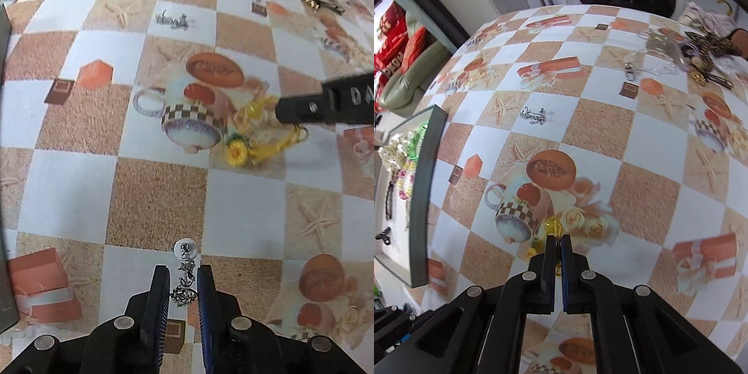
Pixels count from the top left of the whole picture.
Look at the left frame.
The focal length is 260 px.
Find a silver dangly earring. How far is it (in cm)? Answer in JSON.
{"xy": [184, 285], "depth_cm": 13.2}
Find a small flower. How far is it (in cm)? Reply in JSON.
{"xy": [237, 150], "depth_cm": 18.6}
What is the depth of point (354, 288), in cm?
19.9
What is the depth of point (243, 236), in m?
0.187
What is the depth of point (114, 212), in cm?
17.3
